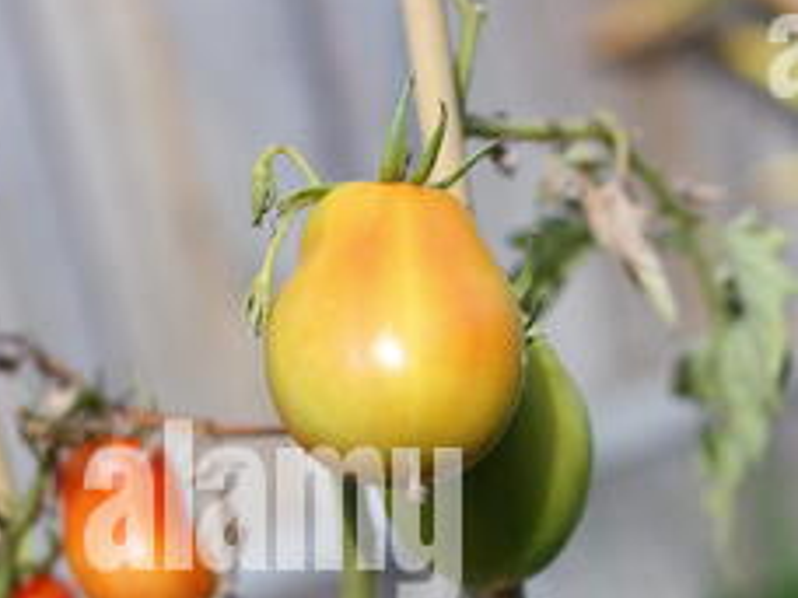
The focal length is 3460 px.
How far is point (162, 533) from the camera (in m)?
0.958
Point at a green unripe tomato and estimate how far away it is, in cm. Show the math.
Pixel: (530, 480)
Edges: (491, 589), (565, 368)
Size in the image = sqrt((565 - 491)^2 + (589 - 368)^2) = 233 px
Actual size: about 5.8 cm
Distance = focal length * actual size / size in the image = 3460 * 5.8 / 233 = 86.1 cm
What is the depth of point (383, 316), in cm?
76.5
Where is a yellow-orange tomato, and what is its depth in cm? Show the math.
Pixel: (393, 326)
Edges: (376, 187), (425, 463)
Size in the image = sqrt((425 - 376)^2 + (463 - 187)^2) = 280 px
Actual size: about 6.2 cm
Distance = focal length * actual size / size in the image = 3460 * 6.2 / 280 = 76.6 cm
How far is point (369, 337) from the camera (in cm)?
76.5
